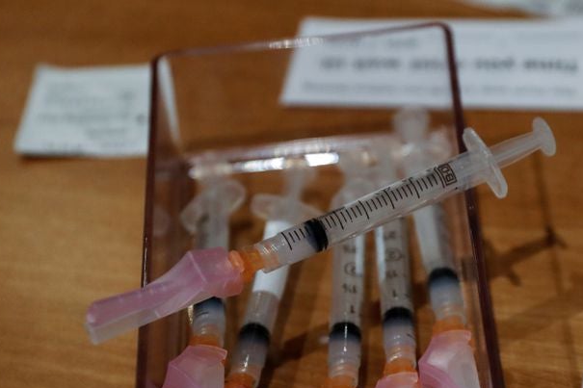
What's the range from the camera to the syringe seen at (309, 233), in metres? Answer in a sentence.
The z-distance from the camera to the syringe seen at (309, 233) is 0.450 metres.
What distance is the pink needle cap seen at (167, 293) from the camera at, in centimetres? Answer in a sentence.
From the viewpoint of this photo, the pink needle cap seen at (167, 293) is 42.5 centimetres away.
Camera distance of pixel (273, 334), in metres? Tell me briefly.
From the lens, pixel (273, 334) is about 0.475 metres away.
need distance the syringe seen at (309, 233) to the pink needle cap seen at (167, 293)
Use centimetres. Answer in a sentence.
The Euclidean distance from the syringe seen at (309, 233) to the pink needle cap seen at (167, 293) measures 5.2 centimetres.
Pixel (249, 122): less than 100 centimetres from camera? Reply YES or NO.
YES
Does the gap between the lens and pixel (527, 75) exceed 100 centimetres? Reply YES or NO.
NO
